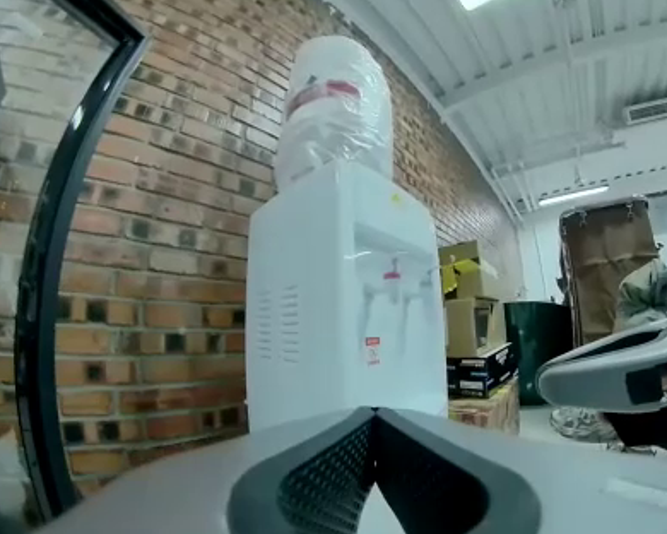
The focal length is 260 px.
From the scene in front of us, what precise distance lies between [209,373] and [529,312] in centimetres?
158.7

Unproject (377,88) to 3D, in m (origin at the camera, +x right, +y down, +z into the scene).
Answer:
(0.090, -0.418, 0.532)

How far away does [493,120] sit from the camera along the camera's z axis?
2585mm

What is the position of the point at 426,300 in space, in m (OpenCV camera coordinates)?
(0.183, 0.066, 0.483)

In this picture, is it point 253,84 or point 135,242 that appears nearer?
point 135,242

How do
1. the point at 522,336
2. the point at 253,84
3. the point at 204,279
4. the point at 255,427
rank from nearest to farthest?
the point at 255,427 < the point at 204,279 < the point at 253,84 < the point at 522,336

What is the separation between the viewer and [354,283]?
1.074 feet

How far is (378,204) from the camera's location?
0.39 m

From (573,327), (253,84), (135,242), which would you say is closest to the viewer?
(135,242)

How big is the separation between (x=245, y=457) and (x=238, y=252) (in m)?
0.64

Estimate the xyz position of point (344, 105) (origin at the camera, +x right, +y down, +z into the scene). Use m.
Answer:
(0.015, -0.326, 0.477)

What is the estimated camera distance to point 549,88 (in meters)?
2.00

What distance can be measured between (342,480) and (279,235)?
396 mm

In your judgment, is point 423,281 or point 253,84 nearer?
point 423,281

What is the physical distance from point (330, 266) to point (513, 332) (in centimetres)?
146.3

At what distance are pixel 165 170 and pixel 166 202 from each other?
0.08 metres

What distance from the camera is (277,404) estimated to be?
38.1 centimetres

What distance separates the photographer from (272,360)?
40.5 cm

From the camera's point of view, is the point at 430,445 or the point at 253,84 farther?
the point at 253,84

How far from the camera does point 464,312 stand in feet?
2.88

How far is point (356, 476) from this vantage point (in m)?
0.08

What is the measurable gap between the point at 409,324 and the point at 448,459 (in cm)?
41.1

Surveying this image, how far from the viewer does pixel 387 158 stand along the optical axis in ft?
1.71
